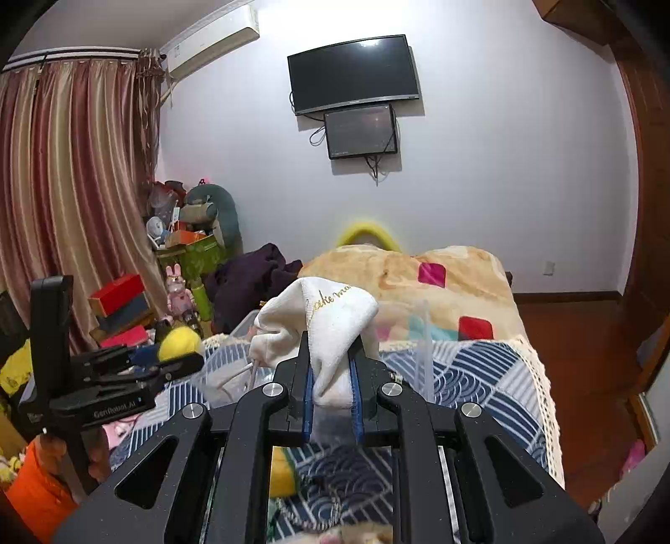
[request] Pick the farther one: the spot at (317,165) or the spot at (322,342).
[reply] spot at (317,165)
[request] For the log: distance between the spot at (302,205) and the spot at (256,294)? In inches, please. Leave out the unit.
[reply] 38.9
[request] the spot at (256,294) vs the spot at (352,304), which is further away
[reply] spot at (256,294)
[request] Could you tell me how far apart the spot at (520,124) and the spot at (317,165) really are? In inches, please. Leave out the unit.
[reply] 50.8
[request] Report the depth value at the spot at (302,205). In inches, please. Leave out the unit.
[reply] 63.6
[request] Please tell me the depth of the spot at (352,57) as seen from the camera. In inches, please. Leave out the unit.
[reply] 41.8
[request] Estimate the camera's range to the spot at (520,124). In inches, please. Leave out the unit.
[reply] 38.4
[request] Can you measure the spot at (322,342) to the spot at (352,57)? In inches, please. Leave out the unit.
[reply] 62.6
